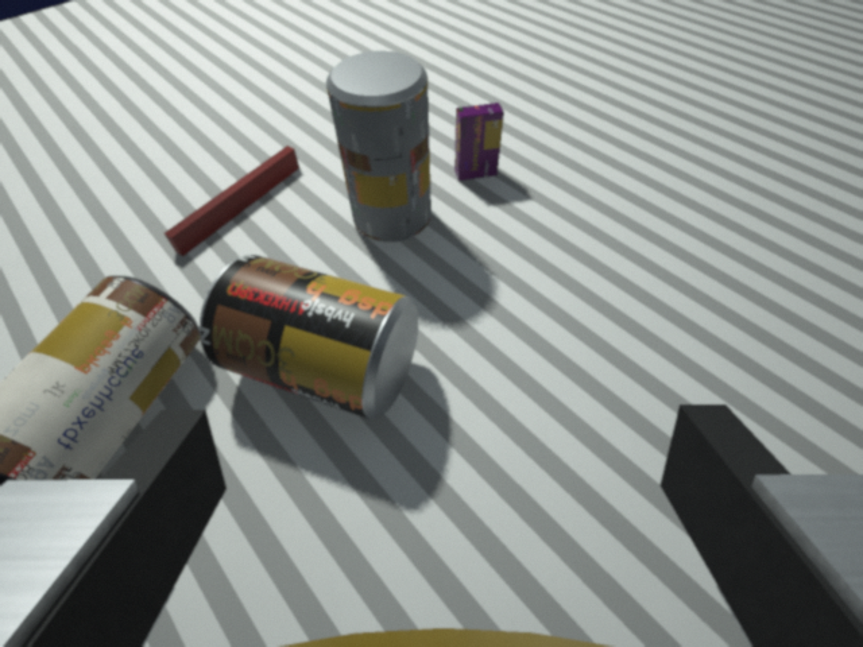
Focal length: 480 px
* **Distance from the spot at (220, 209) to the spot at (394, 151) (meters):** 0.17
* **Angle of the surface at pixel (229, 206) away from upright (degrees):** 1
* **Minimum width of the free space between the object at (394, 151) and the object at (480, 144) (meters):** 0.04
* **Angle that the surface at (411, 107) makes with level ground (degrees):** 90
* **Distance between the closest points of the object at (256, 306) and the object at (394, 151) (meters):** 0.08
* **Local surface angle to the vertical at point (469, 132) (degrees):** 0
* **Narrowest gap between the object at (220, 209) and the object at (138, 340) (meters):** 0.07
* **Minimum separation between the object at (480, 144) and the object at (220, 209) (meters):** 0.14
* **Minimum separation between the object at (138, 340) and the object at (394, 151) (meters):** 0.14
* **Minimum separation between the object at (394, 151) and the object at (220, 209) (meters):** 0.08
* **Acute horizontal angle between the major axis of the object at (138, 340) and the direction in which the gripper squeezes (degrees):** 71
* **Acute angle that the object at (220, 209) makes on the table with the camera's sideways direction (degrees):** 56
